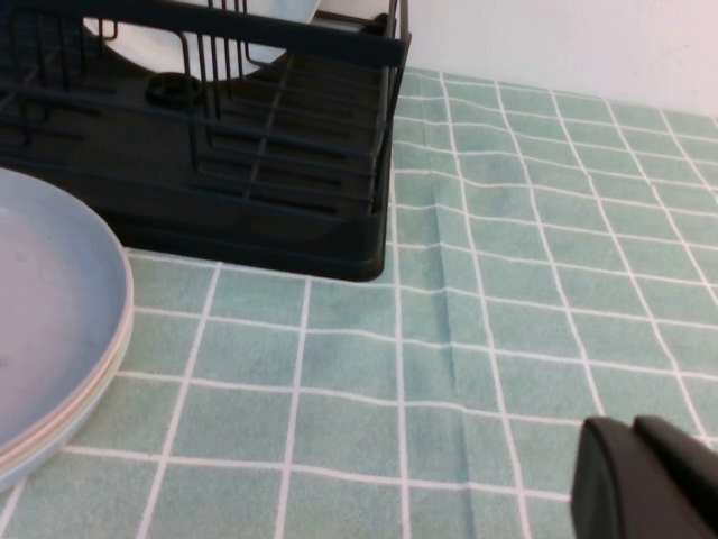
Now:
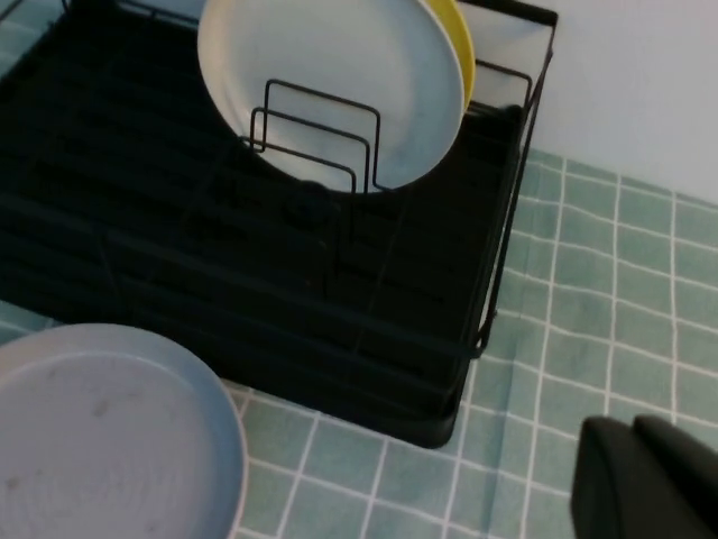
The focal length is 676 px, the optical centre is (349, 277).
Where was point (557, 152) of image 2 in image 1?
[431, 68]
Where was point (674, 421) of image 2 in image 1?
[615, 240]
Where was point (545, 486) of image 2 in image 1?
[501, 298]
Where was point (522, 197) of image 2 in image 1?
[405, 96]
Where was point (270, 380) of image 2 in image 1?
[154, 231]
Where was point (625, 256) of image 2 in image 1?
[520, 131]
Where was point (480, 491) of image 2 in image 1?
[430, 311]
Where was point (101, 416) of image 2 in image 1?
out of view
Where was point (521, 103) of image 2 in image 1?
[386, 10]
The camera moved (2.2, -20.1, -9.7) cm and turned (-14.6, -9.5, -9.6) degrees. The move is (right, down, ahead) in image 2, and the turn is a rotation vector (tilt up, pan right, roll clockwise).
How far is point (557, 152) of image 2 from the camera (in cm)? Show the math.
Same point in image 1: (431, 68)
Lens distortion: small
Without the rotation = (431, 68) rotated by (14.6, 9.5, 9.6) degrees = (622, -125)
Disparity in y = -125 − 152 = -277 px
Pixels from centre = -125 − 277 = -402 px
Depth = (focal length × move down − pixels from centre × move ahead) ÷ disparity = (676 × (-20.1) − (-402) × (-9.7)) ÷ (-277) = (-13587.6 − 3899.4) ÷ (-277) = -17487 ÷ (-277) = 63.1 cm
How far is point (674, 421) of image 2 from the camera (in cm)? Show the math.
Same point in image 1: (615, 240)
Lens distortion: small
Without the rotation = (615, 240) rotated by (14.6, 9.5, 9.6) degrees = (788, 112)
Disparity in y = 112 − 421 = -309 px
Pixels from centre = 112 − 277 = -165 px
Depth = (focal length × move down − pixels from centre × move ahead) ÷ disparity = (676 × (-20.1) − (-165) × (-9.7)) ÷ (-309) = (-13587.6 − 1600.5) ÷ (-309) = -15188.1 ÷ (-309) = 49.2 cm
